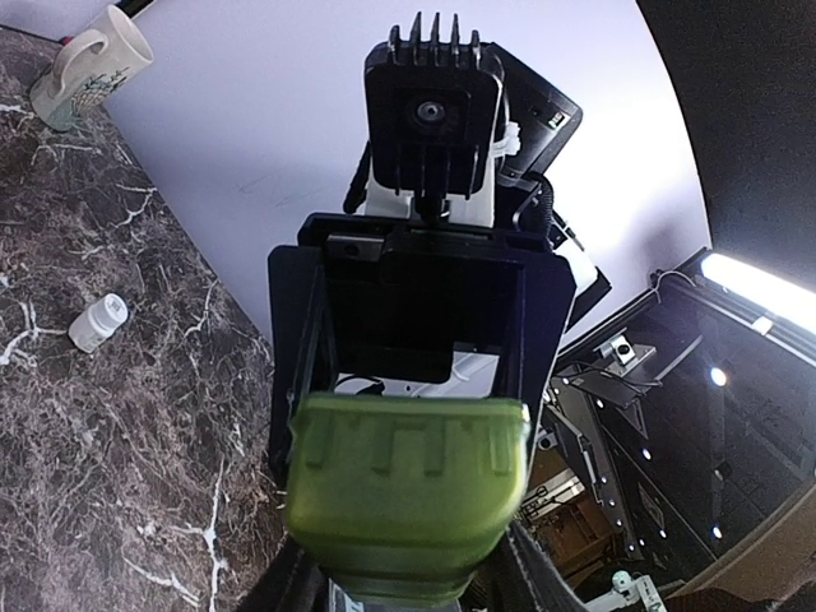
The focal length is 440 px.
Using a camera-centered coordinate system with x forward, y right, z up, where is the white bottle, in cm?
(28.3, -23.3, -1.4)
